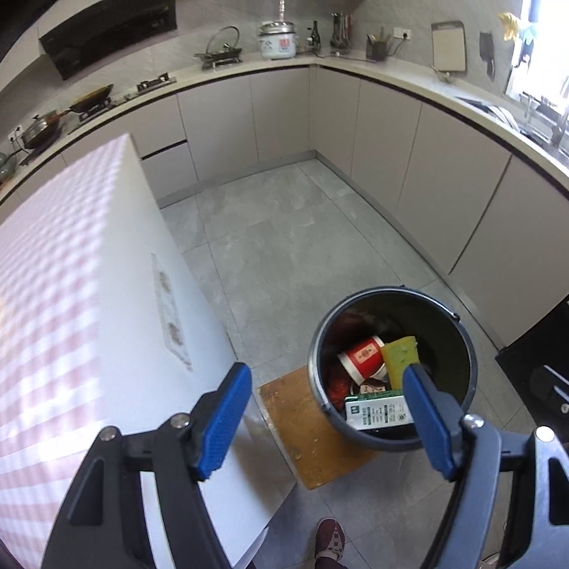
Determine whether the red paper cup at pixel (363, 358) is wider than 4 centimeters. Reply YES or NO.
YES
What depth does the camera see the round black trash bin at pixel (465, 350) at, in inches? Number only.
13.8
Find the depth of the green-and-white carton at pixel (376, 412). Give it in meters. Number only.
0.391
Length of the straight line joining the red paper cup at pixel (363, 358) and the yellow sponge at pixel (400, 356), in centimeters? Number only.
6.6
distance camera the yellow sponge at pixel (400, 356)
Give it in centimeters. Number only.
44.2
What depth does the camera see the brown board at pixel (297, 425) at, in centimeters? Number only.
51.6
